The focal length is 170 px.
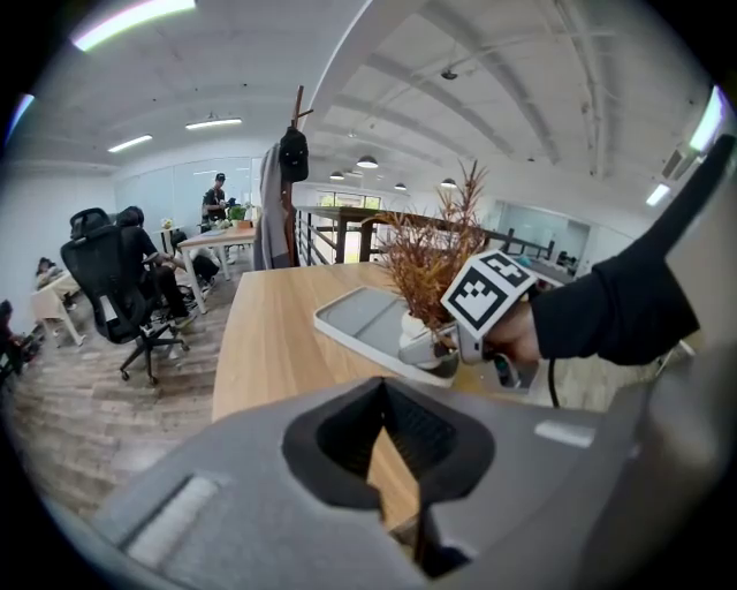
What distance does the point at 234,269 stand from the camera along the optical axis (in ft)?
7.93

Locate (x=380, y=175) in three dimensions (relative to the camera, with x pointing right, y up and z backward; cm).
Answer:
(18.6, 390.1, -512.6)

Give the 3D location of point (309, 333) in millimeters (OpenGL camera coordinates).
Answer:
(-134, -83, -335)

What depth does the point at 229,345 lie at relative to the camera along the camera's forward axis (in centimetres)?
26.8

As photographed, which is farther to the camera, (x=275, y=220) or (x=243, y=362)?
(x=275, y=220)

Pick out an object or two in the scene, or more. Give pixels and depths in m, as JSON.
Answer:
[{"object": "pot", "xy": [415, 328], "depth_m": 0.257}]

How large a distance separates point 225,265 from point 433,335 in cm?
275.3

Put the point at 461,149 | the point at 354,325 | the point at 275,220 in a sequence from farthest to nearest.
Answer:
the point at 461,149, the point at 275,220, the point at 354,325

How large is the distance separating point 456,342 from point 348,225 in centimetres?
80.6

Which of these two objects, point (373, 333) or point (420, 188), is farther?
point (420, 188)

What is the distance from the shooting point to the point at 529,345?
13.6cm

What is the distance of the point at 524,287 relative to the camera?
0.420 ft

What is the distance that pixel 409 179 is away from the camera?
5.28m

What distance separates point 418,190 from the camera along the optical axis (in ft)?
17.55

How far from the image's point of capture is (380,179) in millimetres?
5187

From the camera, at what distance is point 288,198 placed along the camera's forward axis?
0.80m

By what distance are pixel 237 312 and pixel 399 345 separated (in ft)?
1.27

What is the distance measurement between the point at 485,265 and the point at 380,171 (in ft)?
20.69
